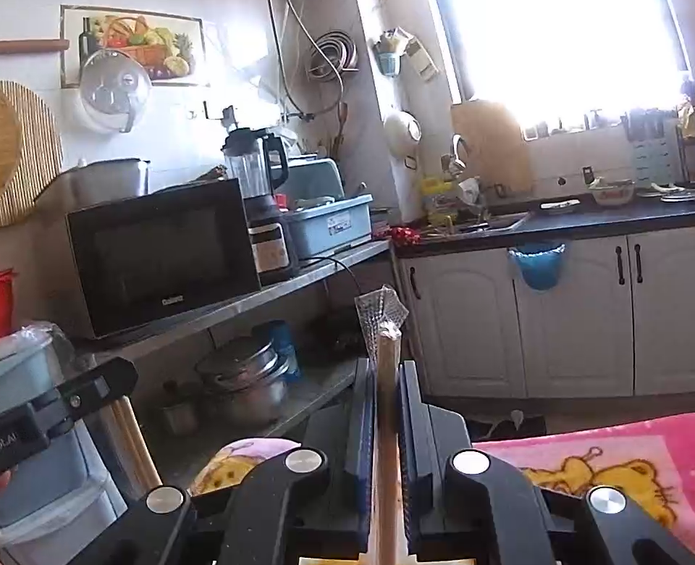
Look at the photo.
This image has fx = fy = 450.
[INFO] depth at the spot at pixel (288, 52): 171.6 cm
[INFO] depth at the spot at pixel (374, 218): 177.9 cm
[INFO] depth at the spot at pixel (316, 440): 9.1 cm
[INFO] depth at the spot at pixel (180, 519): 6.2 cm
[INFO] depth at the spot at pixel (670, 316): 115.1 cm
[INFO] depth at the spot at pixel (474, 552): 6.7 cm
